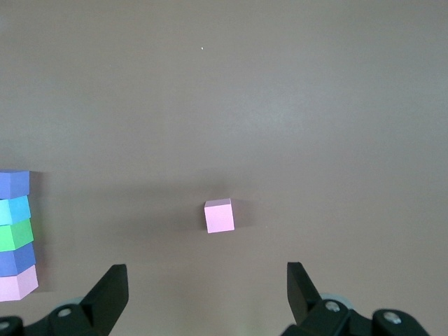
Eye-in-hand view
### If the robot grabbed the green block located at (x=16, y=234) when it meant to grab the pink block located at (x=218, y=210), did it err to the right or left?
left

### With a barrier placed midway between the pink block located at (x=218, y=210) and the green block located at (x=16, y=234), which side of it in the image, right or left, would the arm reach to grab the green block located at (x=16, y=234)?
left

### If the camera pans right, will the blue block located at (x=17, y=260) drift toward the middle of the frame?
no

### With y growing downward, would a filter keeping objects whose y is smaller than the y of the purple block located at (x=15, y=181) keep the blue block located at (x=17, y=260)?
no

